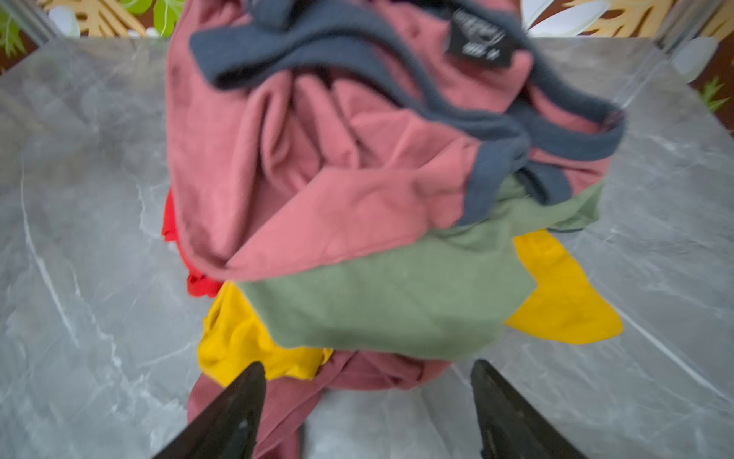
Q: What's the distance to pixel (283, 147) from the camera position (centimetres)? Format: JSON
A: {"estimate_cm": 12.7}
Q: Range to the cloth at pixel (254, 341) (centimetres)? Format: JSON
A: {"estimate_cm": 17.3}
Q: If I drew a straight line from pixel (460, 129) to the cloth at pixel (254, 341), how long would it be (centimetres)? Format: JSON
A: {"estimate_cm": 17.7}
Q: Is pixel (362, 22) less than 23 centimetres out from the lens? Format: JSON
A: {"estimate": true}
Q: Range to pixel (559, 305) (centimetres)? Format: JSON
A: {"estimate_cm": 20.1}
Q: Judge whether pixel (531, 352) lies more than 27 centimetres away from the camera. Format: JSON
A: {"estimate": false}
